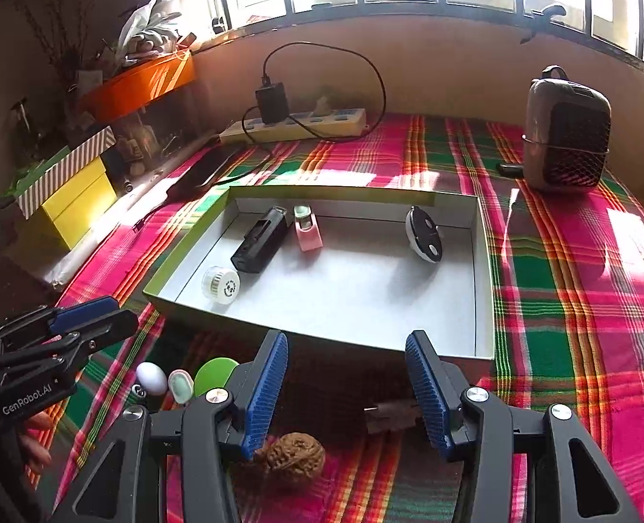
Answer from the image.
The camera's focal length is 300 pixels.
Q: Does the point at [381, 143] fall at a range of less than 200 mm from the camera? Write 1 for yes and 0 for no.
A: 0
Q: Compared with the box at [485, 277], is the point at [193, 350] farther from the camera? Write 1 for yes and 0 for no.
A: 1
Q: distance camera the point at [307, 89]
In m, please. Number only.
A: 0.512
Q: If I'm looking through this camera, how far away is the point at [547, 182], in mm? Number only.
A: 250
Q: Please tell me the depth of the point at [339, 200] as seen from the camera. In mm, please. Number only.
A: 266
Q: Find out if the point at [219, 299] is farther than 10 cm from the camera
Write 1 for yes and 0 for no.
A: 1
